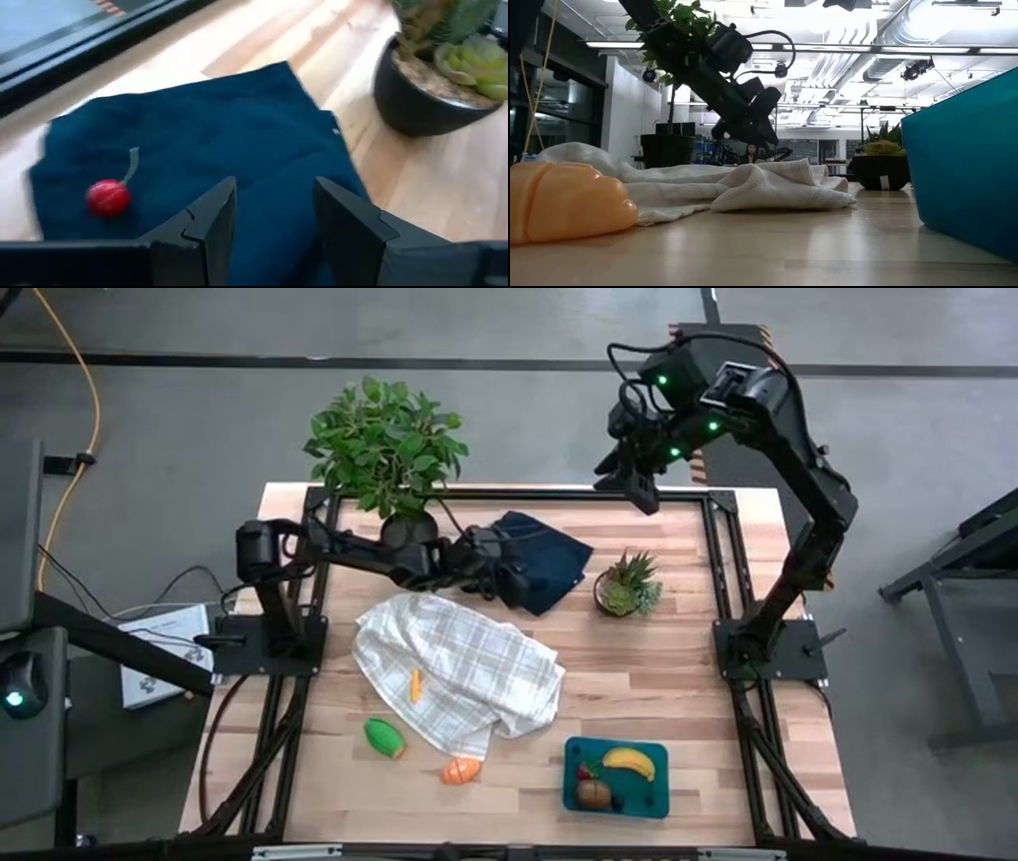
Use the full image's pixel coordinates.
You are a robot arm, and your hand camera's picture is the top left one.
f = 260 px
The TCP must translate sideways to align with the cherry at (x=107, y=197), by 100 mm to the left.
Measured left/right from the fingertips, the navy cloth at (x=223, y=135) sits 36 mm to the left.
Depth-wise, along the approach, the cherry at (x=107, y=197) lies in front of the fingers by 39 mm.
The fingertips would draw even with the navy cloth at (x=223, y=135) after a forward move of 100 mm.
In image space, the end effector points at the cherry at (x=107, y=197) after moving down.
